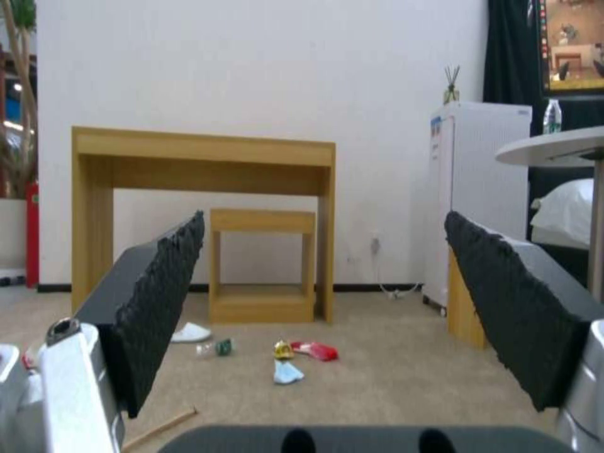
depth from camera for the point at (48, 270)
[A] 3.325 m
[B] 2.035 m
B
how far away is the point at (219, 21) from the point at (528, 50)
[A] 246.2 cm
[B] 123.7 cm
A
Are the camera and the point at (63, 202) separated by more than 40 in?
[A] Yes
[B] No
A
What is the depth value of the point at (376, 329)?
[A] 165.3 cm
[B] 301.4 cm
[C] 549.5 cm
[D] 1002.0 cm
A
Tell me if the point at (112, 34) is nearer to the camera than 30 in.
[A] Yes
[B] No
B
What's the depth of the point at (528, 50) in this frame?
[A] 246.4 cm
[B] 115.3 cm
A
